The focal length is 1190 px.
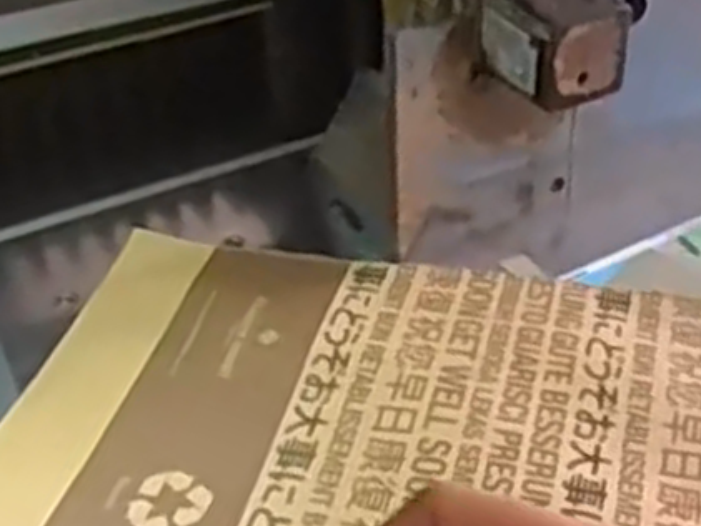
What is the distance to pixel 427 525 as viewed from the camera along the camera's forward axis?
1.064 ft

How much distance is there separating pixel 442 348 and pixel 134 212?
1.254 feet

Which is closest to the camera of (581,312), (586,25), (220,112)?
(586,25)

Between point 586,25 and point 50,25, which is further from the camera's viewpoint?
point 50,25

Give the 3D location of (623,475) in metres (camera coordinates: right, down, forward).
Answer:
(0.147, 0.114, 0.635)

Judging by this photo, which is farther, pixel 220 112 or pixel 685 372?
pixel 220 112

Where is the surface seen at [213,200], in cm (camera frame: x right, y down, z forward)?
(-11.7, -5.4, 103.2)

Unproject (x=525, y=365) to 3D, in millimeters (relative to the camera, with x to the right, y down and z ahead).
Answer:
(103, 60, 698)

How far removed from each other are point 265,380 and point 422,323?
102 millimetres

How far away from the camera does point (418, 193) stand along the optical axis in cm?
76.3

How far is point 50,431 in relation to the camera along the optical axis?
27.12 inches

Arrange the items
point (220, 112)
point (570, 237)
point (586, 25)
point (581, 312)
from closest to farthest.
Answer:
point (586, 25) → point (581, 312) → point (570, 237) → point (220, 112)

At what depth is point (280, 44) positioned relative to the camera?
2.800 ft

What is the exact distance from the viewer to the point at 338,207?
840 millimetres

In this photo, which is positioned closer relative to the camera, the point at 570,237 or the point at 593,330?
the point at 593,330

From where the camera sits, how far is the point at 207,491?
2.158 ft

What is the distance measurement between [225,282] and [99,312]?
0.082m

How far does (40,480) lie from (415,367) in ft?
0.715

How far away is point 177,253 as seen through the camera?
80.6 centimetres

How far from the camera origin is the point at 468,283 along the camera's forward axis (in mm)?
762

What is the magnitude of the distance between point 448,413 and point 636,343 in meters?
0.127

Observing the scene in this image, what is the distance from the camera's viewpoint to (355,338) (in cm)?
73.1

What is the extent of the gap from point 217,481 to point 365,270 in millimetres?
187
